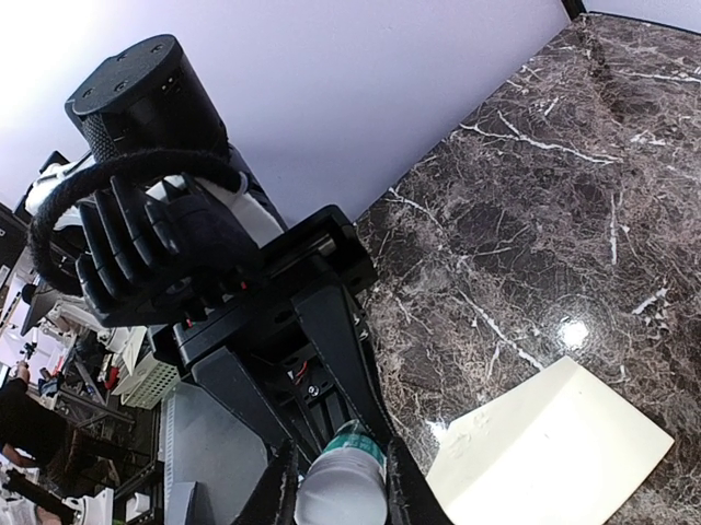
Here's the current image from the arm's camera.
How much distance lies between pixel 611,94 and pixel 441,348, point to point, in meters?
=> About 0.401 meters.
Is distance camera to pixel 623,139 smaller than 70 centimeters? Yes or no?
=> Yes.
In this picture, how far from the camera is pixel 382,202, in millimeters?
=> About 604 millimeters.
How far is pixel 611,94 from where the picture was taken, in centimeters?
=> About 37.1 centimeters.
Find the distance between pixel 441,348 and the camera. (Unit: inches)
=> About 15.3 inches.
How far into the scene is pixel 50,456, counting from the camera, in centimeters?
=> About 166.0 centimeters.
